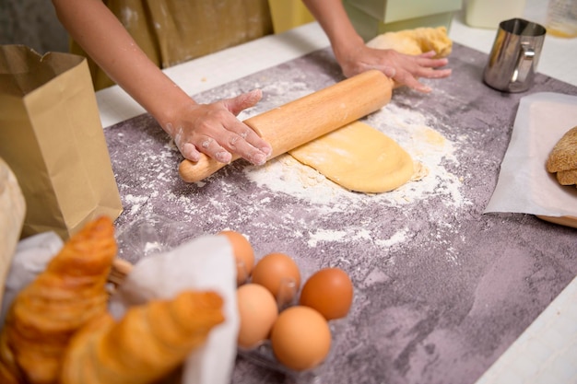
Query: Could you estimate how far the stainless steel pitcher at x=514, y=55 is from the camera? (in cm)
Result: I'd estimate 99.5 cm.
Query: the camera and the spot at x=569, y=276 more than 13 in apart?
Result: yes
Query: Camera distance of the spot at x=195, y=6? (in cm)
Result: About 106.3 cm from the camera.
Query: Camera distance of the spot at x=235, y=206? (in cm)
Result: It's roughly 81.3 cm from the lens.
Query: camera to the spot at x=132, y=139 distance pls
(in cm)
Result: About 90.2 cm from the camera.
